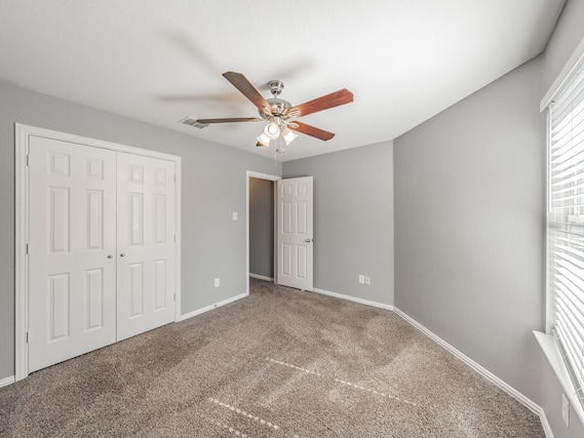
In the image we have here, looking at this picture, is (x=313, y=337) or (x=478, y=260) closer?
(x=478, y=260)

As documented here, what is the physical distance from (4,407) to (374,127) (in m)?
3.95

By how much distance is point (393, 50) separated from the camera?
151cm

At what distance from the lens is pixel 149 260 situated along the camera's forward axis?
8.92ft

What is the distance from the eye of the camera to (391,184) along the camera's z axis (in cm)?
328

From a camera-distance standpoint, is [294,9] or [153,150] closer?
[294,9]

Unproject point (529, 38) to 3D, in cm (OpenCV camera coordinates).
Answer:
(141, -107, 141)

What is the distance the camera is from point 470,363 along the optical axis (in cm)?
202

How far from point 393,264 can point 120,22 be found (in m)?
3.49

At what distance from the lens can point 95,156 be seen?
2.31 meters

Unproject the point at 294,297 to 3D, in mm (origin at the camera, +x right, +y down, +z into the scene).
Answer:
(40, 1250, 3773)

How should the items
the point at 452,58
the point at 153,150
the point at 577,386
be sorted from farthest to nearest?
1. the point at 153,150
2. the point at 452,58
3. the point at 577,386

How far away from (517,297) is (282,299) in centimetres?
278

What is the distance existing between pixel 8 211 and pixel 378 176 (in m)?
3.80

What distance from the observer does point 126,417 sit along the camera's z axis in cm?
155

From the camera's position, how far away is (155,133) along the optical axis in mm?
2740

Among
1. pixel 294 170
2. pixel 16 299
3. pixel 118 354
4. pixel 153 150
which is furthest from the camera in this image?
pixel 294 170

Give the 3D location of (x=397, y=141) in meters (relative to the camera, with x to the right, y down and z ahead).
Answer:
(1.41, -1.03, 3.15)

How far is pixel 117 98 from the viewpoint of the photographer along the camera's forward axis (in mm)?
2132

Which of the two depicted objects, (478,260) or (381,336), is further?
(381,336)

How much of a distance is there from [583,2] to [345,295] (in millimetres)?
3468

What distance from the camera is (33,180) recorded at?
1.98 metres

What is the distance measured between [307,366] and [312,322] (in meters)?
0.86
